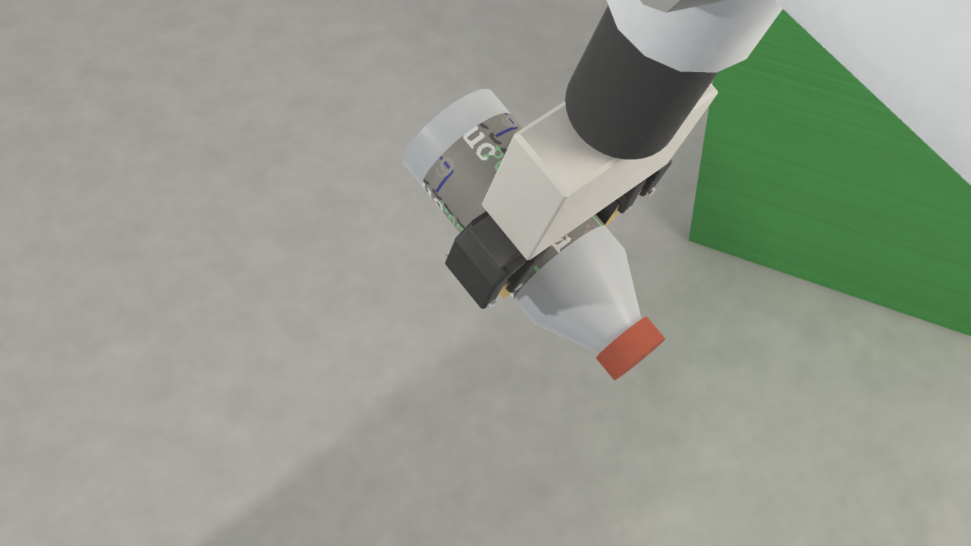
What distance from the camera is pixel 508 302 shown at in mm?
1945

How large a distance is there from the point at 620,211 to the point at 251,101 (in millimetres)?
1769

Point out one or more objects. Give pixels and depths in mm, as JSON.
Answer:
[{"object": "bottle", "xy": [573, 268], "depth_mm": 572}]

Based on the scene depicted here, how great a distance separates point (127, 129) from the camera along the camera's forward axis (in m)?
2.225

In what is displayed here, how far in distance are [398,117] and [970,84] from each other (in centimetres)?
202.5

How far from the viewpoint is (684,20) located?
15.37 inches

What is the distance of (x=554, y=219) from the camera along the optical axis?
49.3 centimetres

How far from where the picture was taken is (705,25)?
1.277 ft

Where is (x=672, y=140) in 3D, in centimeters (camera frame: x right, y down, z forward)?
(7.5, -5.3, 52.2)

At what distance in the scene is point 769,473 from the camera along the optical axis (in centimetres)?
173.0

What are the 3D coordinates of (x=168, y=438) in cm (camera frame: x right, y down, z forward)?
(-43.2, 22.6, 177.4)

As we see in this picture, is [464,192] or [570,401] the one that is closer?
[464,192]

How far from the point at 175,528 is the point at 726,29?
1.425m

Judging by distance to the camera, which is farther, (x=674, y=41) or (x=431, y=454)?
(x=431, y=454)

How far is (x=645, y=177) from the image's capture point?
1.811 feet

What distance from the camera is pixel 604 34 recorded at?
43.7 centimetres

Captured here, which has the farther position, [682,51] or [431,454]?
[431,454]

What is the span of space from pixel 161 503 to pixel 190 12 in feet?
3.628
